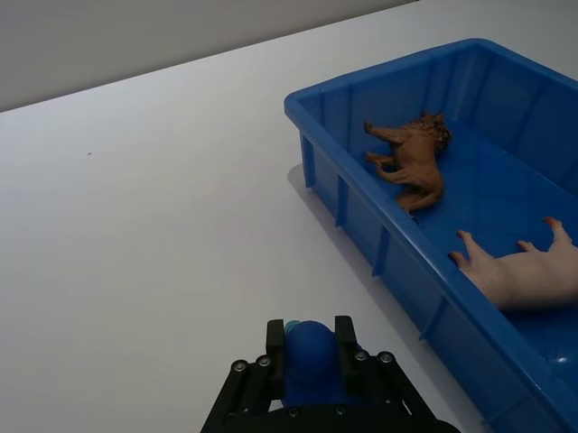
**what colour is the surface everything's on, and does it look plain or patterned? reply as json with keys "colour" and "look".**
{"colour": "white", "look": "plain"}

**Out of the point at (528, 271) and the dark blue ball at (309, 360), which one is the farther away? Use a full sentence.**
Between the point at (528, 271) and the dark blue ball at (309, 360), the more distant from the lens is the point at (528, 271).

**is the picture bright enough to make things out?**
yes, it's evenly lit and things are easy to see, though it's a little soft.

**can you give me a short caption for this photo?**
gripper beside a bin of toy animals

